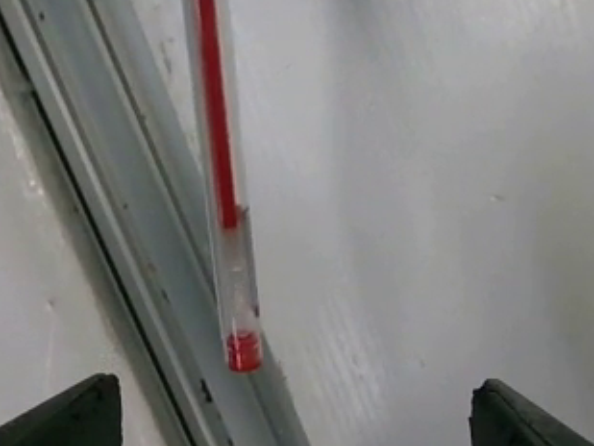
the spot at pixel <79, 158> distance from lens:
34.1 cm
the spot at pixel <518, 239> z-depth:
27.9 cm
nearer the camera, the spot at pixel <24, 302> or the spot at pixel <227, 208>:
the spot at pixel <227, 208>
